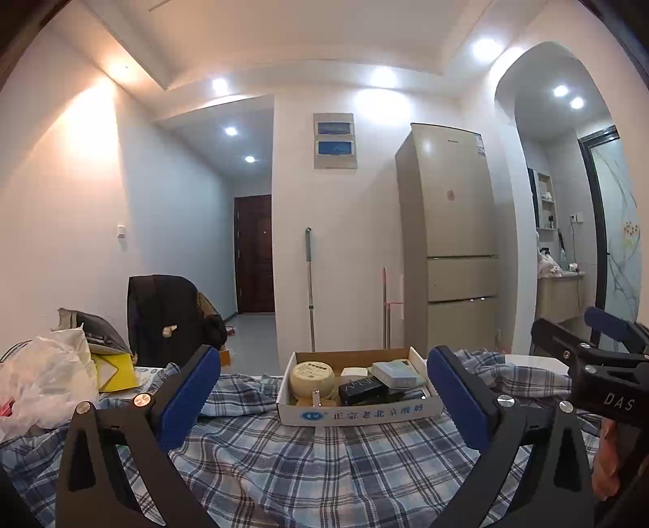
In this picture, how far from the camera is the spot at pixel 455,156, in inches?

About 48.5 inches

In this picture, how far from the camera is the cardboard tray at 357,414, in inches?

About 11.6 inches

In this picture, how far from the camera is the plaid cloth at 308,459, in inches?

About 9.2 inches

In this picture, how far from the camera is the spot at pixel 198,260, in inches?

About 117.7 inches

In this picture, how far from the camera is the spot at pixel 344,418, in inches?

About 11.6 inches

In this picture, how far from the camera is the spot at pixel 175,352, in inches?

About 48.3 inches

